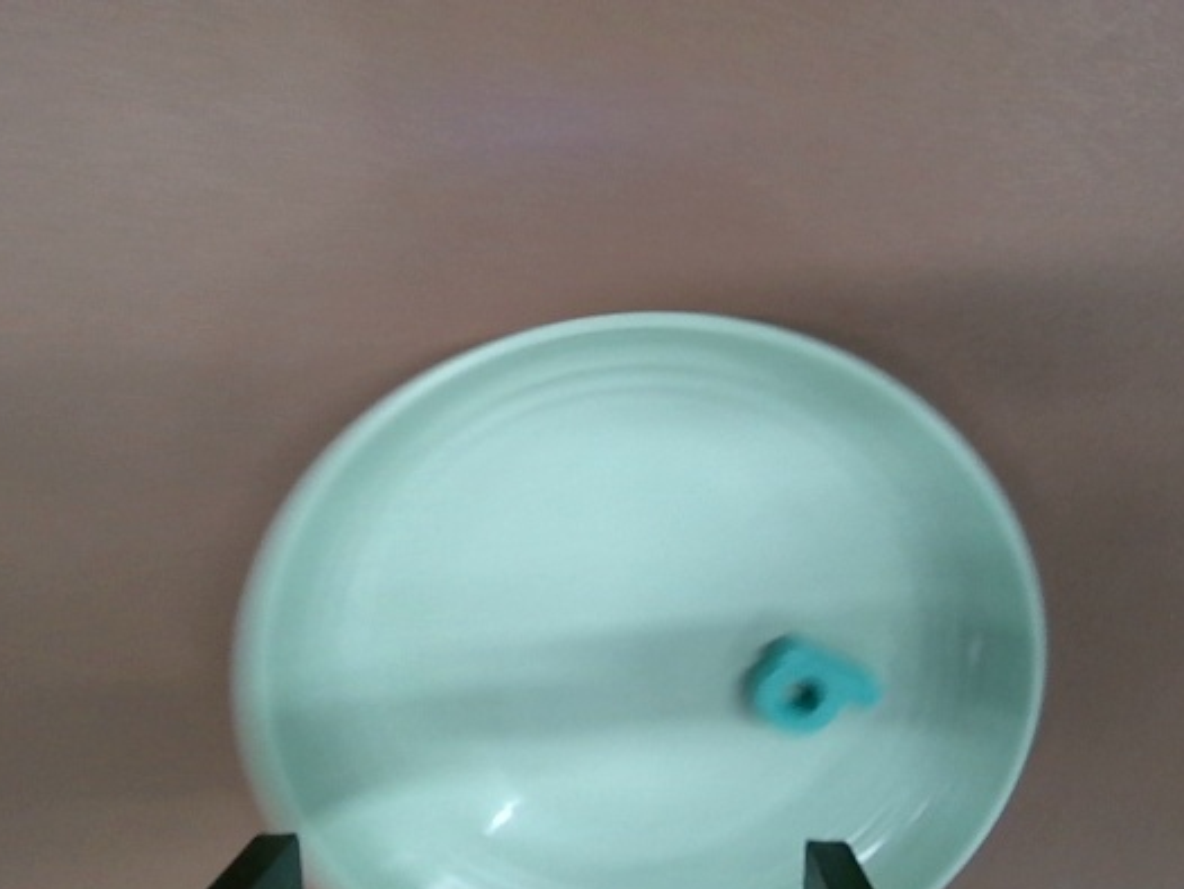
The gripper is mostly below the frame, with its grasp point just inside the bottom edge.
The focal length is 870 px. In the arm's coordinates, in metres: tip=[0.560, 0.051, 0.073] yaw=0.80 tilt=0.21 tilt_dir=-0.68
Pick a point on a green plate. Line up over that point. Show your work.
Green plate: at (518, 590)
Where the gripper would land: (568, 674)
Offset right in the image ≈ -0.012 m
Offset up in the image ≈ 0.025 m
Image right, in the arm's axes = (cos(yaw), sin(yaw)) = (cos(0.80), sin(0.80)) = (0.697, 0.717)
Image up, in the arm's axes = (-sin(yaw), cos(yaw)) = (-0.717, 0.697)
Move = offset right × image right + offset up × image up = -0.012 × (0.697, 0.717) + 0.025 × (-0.717, 0.697) = (-0.026, 0.009) m
Goal = tip + move = (0.560, 0.051) + (-0.026, 0.009) = (0.534, 0.060) m
Length of the move = √((-0.026)² + 0.009²) = 0.028 m
Lined up to begin with (within 0.02 m)? 0.028 ≥ 0.02, so no
